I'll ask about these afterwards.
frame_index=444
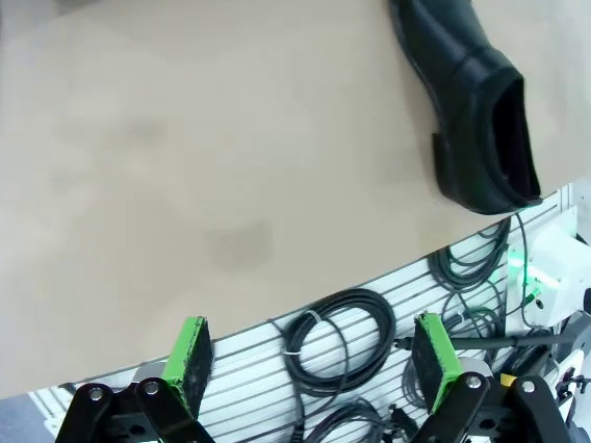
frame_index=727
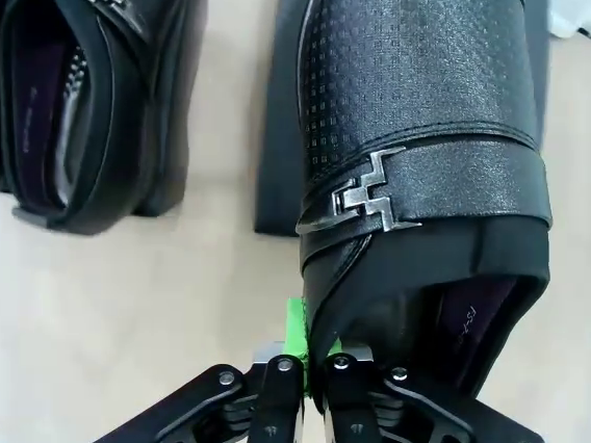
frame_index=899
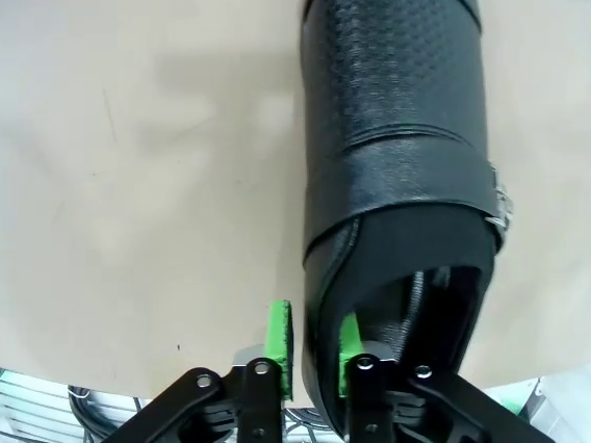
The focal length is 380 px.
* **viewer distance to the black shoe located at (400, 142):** 10.5 centimeters
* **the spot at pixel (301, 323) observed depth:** 21.1 centimeters
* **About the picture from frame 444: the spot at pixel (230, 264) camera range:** 31.4 centimeters
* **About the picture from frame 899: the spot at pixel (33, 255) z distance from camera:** 18.7 centimeters
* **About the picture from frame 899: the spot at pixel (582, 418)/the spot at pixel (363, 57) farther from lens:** the spot at pixel (582, 418)
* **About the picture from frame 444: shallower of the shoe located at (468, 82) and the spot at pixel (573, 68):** the shoe located at (468, 82)
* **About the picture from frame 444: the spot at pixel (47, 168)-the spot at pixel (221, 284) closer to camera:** the spot at pixel (47, 168)
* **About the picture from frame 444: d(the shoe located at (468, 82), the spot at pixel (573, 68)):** 29.4 centimeters
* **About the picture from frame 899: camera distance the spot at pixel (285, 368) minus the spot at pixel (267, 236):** -8.8 centimeters
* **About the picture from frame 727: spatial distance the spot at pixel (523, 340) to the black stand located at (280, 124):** 32.4 centimeters
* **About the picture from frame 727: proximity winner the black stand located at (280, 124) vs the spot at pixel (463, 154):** the spot at pixel (463, 154)
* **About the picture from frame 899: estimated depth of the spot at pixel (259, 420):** 8.5 centimeters
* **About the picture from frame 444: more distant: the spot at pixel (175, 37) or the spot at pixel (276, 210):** the spot at pixel (276, 210)
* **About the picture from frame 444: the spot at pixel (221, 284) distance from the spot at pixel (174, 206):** 7.8 centimeters
